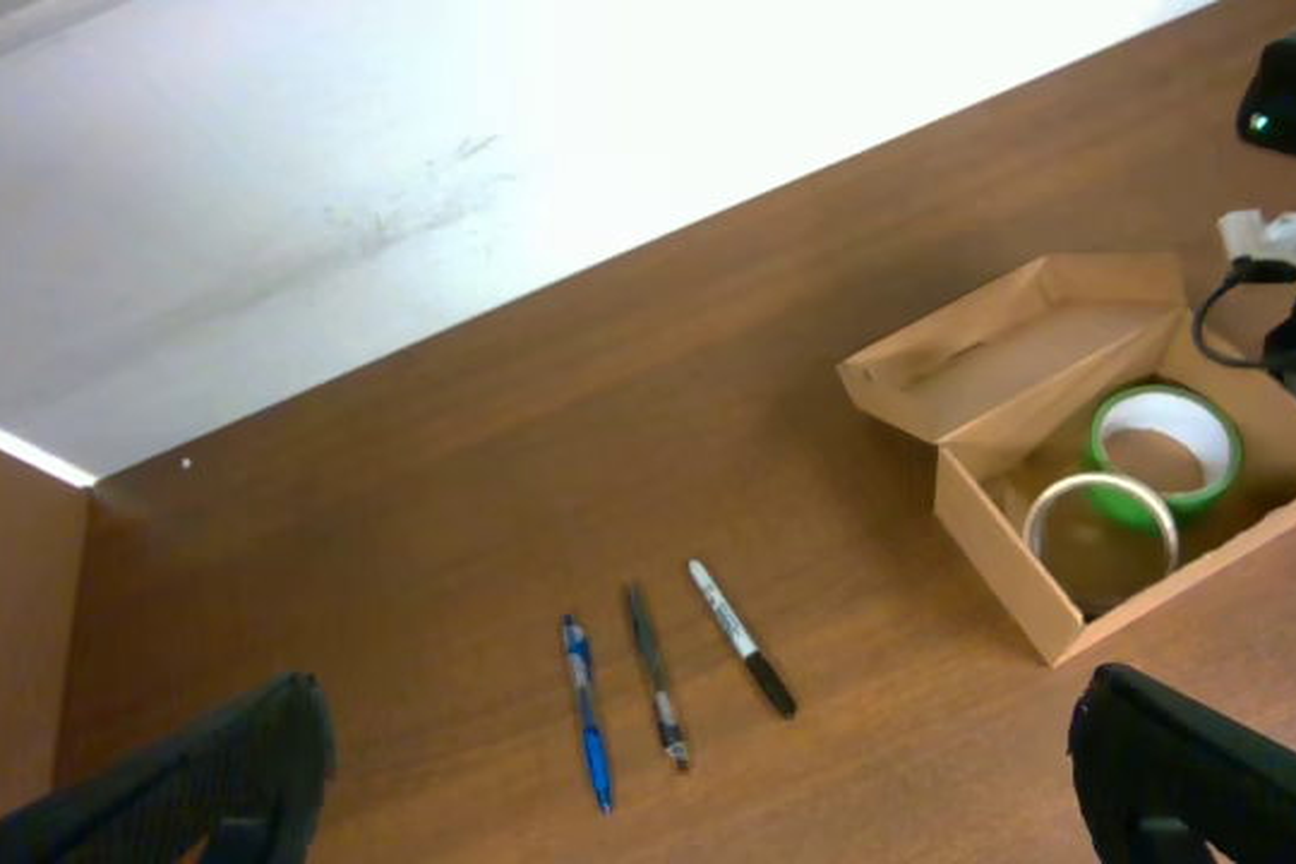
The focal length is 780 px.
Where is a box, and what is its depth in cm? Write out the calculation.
Position in the image: (992, 375)
Endpoints: (948, 531), (1197, 351)
Size in the image = √((1197 − 948)² + (531 − 351)²) = 307 px
Real size ≈ 20.1 cm
Depth = focal length × real size / size in the image = 780 × 20.1 / 307 = 51.1 cm
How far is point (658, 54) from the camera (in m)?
0.633
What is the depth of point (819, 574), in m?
0.571
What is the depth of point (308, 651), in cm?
62.9
